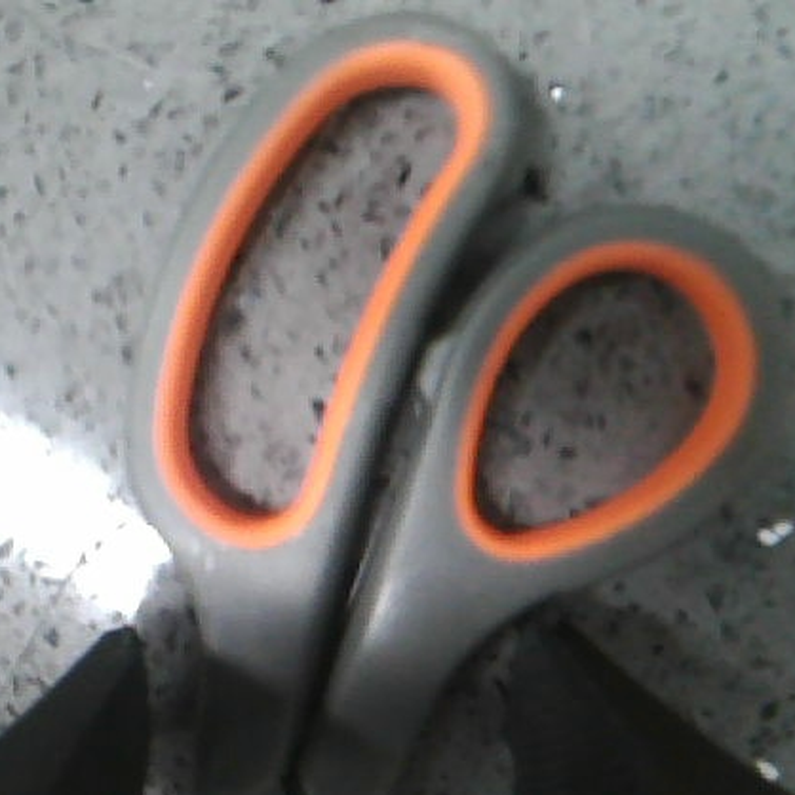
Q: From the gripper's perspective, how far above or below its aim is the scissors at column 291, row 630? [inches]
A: Up 0.2 inches
